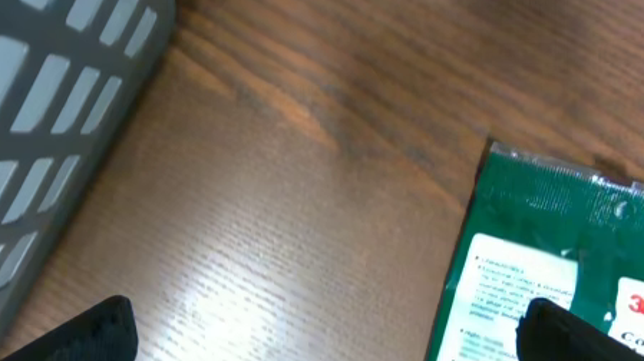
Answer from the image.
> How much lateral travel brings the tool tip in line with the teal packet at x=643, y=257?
right by 15.0 cm
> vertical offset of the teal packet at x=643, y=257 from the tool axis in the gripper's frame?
down by 6.3 cm
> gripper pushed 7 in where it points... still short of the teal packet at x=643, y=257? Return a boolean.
false
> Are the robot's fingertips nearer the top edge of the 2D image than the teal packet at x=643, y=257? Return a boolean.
false
